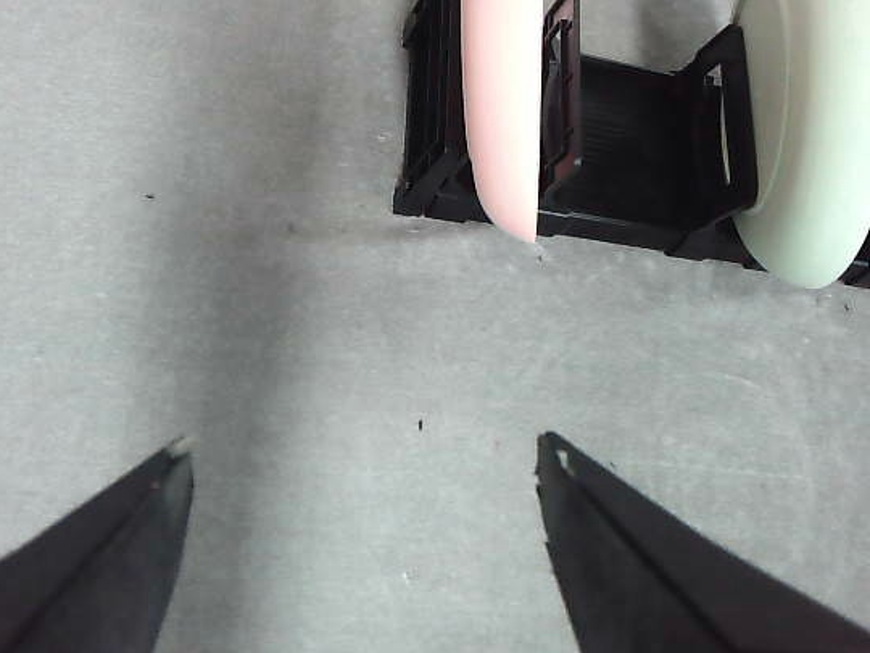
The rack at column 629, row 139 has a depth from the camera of 448mm.
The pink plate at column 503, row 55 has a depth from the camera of 256mm.
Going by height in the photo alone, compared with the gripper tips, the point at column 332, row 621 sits lower.
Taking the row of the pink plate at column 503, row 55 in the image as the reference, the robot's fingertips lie below it.
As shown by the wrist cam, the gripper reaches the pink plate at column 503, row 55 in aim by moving up.
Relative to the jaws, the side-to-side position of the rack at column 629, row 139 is 159mm right.
